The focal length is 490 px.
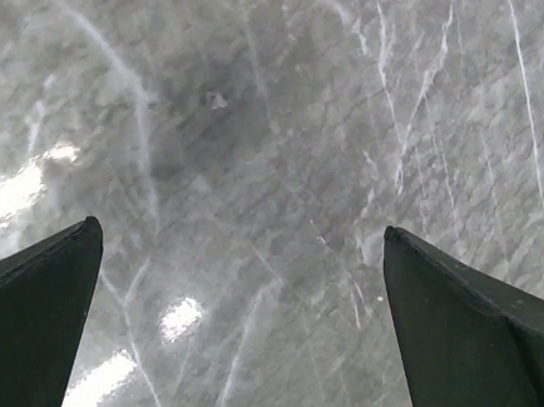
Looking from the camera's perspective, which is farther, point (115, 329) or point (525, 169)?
point (525, 169)

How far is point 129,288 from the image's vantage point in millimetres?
266

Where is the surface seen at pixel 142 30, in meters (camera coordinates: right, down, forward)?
(-0.069, -0.092, 0.253)

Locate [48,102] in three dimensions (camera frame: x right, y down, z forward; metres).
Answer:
(-0.114, -0.052, 0.243)

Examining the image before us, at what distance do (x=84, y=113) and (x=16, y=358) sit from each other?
174 mm

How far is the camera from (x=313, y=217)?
0.968 ft

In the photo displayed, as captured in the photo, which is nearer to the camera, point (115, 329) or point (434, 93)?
point (115, 329)

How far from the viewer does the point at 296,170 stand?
28.8 cm

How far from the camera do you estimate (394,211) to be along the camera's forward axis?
0.312 m

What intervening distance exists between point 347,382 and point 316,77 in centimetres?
19.0

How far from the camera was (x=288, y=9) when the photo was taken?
276mm

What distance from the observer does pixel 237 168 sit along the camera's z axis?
10.91 inches

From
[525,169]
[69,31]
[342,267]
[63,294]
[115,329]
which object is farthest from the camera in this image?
[525,169]

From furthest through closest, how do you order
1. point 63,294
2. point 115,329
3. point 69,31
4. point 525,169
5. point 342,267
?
point 525,169 → point 342,267 → point 115,329 → point 69,31 → point 63,294

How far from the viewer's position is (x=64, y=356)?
12.4cm

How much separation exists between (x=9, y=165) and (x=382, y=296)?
0.229 metres

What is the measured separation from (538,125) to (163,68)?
0.257 metres

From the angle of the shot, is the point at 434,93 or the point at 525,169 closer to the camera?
the point at 434,93

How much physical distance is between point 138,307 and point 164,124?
0.330 ft

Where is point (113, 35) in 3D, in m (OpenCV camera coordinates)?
(-0.083, -0.088, 0.249)

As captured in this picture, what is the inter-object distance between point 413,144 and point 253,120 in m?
0.105

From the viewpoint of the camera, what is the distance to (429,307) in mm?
112

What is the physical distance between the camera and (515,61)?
329 mm
